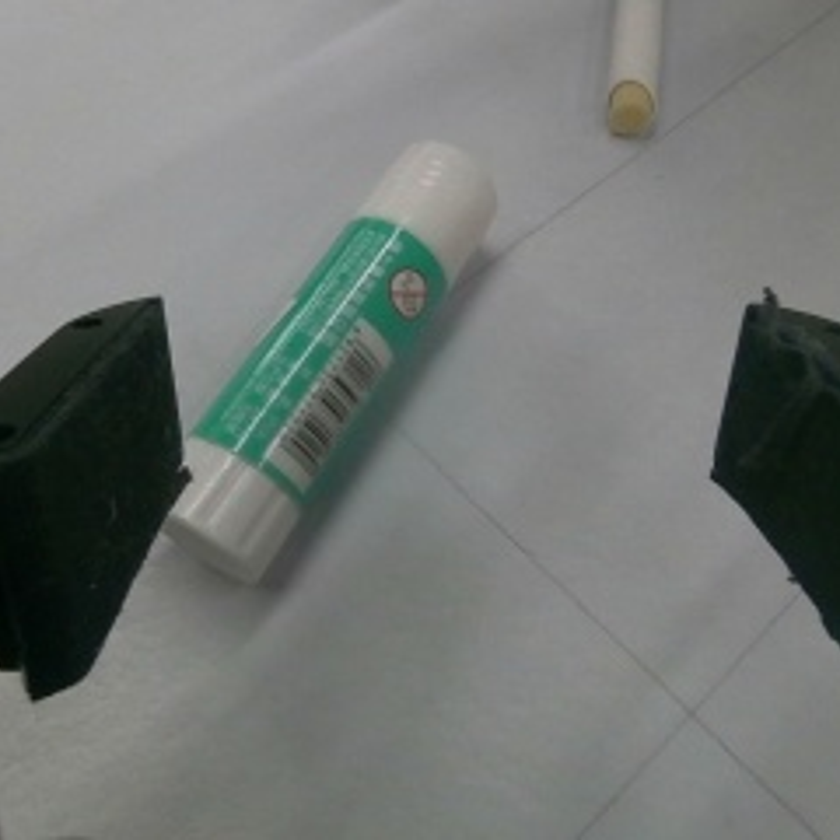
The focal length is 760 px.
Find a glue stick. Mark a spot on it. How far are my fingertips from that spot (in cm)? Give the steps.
Where the fingertips would meet: at (432, 387), depth: about 10.8 cm
Glue stick: at (271, 428), depth: about 13.0 cm
Forward = object depth - fingertip depth = 13.0 - 10.8 = 2.2 cm
Right of the fingertips: about -2.7 cm
Down from the fingertips: about 0.6 cm
Distance = sqrt(forward^2 + right^2 + down^2) = sqrt(2.2^2 + (-2.7)^2 + 0.6^2) = 3.5 cm
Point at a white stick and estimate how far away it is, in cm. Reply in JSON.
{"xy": [628, 89], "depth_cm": 18.8}
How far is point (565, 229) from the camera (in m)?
0.180
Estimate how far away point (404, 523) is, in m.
0.146
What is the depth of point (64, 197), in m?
0.196
